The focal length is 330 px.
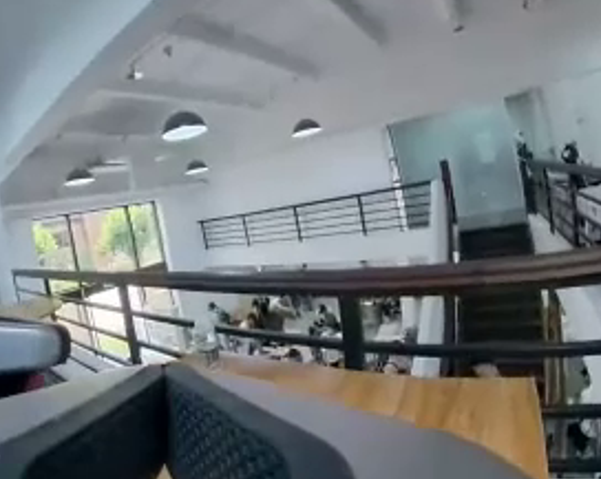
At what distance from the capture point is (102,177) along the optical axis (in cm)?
490.0

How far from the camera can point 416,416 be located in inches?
26.65

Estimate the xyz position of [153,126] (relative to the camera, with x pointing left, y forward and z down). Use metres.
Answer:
(2.335, 4.926, -1.888)

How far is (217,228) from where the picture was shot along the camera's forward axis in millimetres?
7045

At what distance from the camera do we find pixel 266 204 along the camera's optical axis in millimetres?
6612

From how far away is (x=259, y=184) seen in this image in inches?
259.81

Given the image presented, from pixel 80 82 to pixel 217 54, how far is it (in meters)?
2.918

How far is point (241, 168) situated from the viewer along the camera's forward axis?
21.957 feet

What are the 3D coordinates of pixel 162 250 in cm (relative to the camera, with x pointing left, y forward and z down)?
(283.7, 658.0, 27.1)

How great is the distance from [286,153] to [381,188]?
1.811 meters

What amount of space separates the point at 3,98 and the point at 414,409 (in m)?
3.447

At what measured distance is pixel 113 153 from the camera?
16.125 ft

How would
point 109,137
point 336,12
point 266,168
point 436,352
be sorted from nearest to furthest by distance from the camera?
point 436,352 < point 336,12 < point 109,137 < point 266,168

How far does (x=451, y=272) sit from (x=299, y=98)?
551.1 centimetres

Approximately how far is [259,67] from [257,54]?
0.406m

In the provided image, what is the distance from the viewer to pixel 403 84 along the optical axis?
203.99 inches

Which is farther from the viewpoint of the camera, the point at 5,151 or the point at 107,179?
the point at 107,179

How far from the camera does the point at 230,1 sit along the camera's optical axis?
10.141 feet

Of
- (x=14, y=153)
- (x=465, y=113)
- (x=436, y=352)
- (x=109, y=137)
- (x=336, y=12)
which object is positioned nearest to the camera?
(x=436, y=352)

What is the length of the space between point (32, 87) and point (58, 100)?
0.509 metres

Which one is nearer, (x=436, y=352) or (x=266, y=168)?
(x=436, y=352)

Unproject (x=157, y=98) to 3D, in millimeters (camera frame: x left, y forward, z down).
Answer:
(1845, 4013, -1963)

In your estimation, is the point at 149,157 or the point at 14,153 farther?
the point at 149,157
